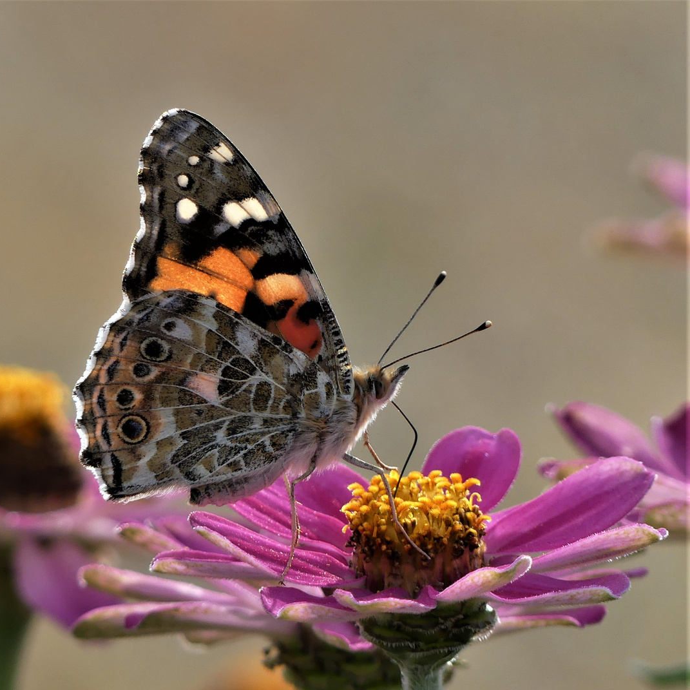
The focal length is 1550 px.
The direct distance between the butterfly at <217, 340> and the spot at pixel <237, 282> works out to 0.6 centimetres.
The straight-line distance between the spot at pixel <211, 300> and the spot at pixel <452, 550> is 3.2 centimetres.
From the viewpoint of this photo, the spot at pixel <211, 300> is 14.0 centimetres away.
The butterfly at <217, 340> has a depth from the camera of 14.1 centimetres.
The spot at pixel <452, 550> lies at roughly 12.7 centimetres from the camera.
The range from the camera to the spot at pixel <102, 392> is 13.9 centimetres.
